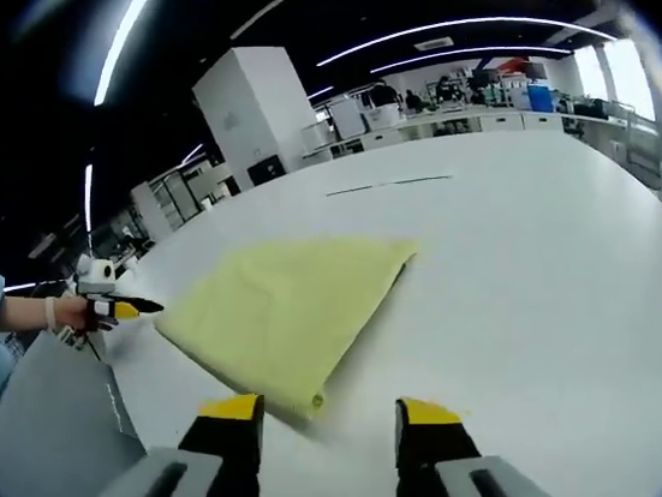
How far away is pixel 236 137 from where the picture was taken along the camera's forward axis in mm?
2859

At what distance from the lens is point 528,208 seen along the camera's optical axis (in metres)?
0.234

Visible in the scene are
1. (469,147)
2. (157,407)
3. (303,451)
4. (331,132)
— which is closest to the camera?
(303,451)

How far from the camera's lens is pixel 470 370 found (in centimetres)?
12.0

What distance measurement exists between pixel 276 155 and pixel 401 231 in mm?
2689

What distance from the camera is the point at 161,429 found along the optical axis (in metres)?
0.148

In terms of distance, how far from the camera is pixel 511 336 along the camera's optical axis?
124 mm

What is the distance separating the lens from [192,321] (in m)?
0.293

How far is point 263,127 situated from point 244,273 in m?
2.751

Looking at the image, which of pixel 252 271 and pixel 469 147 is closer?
pixel 252 271

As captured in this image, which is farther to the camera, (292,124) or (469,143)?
(292,124)

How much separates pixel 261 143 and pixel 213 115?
0.937 meters

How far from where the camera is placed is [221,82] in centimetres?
246.2

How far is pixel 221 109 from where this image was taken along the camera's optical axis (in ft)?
8.884

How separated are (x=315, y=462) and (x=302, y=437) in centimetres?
2.0

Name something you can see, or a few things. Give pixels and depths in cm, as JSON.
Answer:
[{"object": "garment", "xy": [282, 311], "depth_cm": 23.6}, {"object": "table", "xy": [481, 225], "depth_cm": 24.0}]

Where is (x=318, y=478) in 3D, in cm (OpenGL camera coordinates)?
(-0.6, -12.1, -9.3)

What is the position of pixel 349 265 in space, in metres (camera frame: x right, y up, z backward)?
(0.019, -0.018, -0.260)
